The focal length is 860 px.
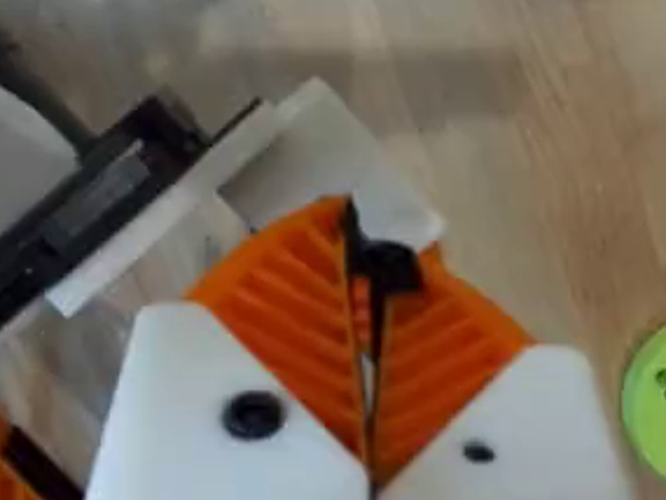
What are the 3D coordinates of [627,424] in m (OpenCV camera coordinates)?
(0.145, 0.086, 0.424)

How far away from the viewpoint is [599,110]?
0.400m

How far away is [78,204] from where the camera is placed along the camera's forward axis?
202 millimetres

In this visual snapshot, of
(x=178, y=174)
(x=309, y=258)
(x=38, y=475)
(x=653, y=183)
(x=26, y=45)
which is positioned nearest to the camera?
(x=309, y=258)

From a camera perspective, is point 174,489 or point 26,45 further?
point 26,45

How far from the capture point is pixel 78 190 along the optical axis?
0.660 ft

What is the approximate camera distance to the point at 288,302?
154 millimetres

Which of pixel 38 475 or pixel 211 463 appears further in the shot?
pixel 38 475

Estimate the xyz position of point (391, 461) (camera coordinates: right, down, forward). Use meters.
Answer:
(0.009, 0.031, 0.127)

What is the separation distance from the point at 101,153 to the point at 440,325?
9.5cm

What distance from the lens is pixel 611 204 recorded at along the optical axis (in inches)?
16.13

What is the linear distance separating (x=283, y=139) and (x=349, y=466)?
0.115m

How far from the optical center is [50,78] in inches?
15.00

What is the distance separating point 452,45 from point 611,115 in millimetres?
84

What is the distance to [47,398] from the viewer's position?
16.30 inches

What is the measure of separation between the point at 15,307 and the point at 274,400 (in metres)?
0.113

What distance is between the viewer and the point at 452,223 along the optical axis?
407mm

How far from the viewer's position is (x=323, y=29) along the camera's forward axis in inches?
15.11

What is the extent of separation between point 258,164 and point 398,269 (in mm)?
64

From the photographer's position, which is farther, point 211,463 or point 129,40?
point 129,40

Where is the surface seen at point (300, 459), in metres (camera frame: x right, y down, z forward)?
(-0.004, 0.028, 0.118)

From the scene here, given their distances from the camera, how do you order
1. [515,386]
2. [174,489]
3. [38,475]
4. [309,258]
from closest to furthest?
[174,489] < [515,386] < [309,258] < [38,475]

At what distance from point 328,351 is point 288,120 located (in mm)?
88
